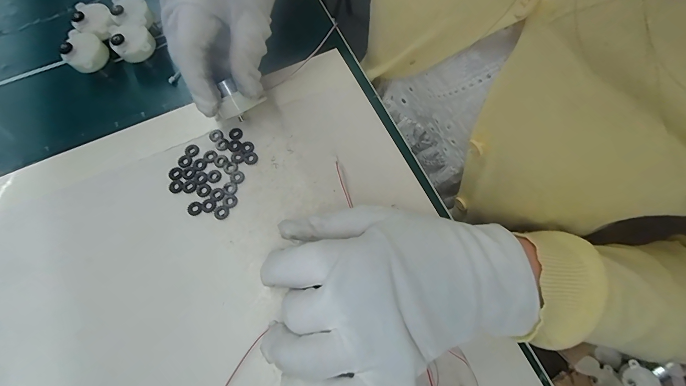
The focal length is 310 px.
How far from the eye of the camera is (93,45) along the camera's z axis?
26.1 cm

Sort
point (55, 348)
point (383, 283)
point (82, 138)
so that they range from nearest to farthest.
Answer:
point (383, 283) → point (55, 348) → point (82, 138)

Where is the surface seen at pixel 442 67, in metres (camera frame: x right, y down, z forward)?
(0.064, -0.081, 0.201)

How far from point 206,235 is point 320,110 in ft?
0.440

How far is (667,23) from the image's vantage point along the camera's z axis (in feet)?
0.389

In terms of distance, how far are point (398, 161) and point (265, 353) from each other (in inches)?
6.36

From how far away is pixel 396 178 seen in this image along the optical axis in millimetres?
241

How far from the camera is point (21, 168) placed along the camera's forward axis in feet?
0.818

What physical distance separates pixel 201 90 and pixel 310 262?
5.76 inches

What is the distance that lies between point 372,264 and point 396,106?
15.4 centimetres

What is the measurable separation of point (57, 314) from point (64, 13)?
0.287 meters

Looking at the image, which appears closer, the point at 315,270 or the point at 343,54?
the point at 315,270

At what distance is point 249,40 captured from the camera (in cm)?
22.3

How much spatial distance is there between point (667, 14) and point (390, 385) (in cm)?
19.3

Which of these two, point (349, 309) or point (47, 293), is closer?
point (349, 309)

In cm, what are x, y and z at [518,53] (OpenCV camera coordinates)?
(9.2, -7.3, 16.2)

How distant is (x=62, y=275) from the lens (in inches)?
8.77

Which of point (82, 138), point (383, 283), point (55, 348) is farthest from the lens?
point (82, 138)

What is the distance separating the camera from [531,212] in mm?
207

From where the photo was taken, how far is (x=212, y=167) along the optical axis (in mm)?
245

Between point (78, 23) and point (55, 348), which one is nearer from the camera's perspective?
point (55, 348)

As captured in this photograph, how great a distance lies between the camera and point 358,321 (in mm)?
156

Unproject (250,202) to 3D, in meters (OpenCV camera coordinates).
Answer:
(-0.070, 0.007, 0.235)
